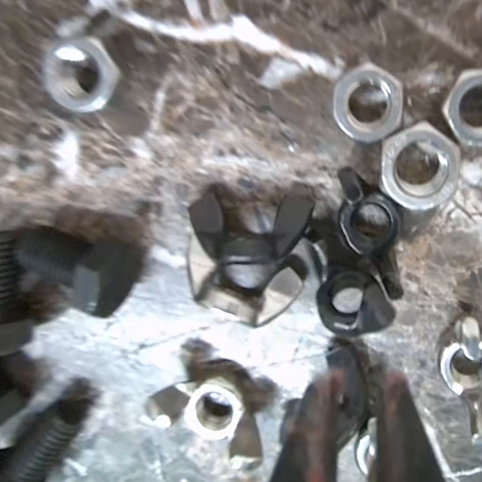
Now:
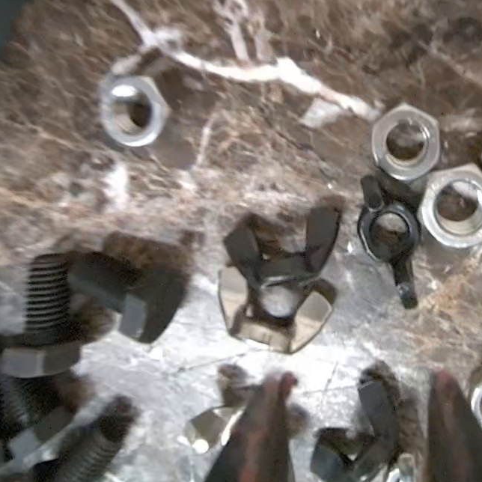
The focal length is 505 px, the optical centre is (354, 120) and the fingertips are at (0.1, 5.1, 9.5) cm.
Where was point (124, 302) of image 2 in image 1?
[75, 274]
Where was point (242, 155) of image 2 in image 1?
[199, 120]
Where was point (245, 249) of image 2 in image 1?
[209, 223]
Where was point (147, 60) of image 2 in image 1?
[95, 22]
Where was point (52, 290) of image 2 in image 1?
out of view
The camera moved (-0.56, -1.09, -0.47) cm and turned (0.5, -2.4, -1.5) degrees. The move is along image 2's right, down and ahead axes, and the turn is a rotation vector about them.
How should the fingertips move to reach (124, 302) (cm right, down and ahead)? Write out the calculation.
In image 1: (75, 274)
Lens distortion: small, but non-square pixels can throw off triangulation
Estimated depth ≈ 15.9 cm
Right of the camera ≈ -7.3 cm
Down from the camera ≈ 5.4 cm
Offset = (right, down, depth) - fingertips = (-7.3, 5.4, 15.9) - (0.1, 5.1, 9.5) = (-7.4, 0.3, 6.4) cm
Would the fingertips close on that exact spot? no
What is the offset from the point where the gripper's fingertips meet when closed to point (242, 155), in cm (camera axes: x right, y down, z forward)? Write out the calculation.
In image 1: (199, 120)
Lens distortion: small
Without the rotation = (199, 120) rotated by (-0.5, 2.4, 1.5) degrees = (222, 121)
Disparity in y = 121 - 155 = -34 px
Pixels from centre = 121 - 120 = 1 px
Depth = (focal length * move down - pixels from centre * move ahead) / disparity = (505 * (-1.09) - 1 * (-0.47)) / (-34) = (-550.45 - (-0.47)) / (-34) = -549.98 / (-34) = 16.2 cm
Right of the camera = (x - centre x) * depth / focal length = (242 - 354) * 16.2 / 505 = -3.6 cm
Down from the camera = (y - centre y) * depth / focal length = (155 - 120) * 16.2 / 505 = 1.1 cm
Offset = (right, down, depth) - fingertips = (-3.6, 1.1, 16.2) - (0.1, 5.1, 9.5) = (-3.7, -4.0, 6.7) cm
Would the fingertips close on that exact spot? no
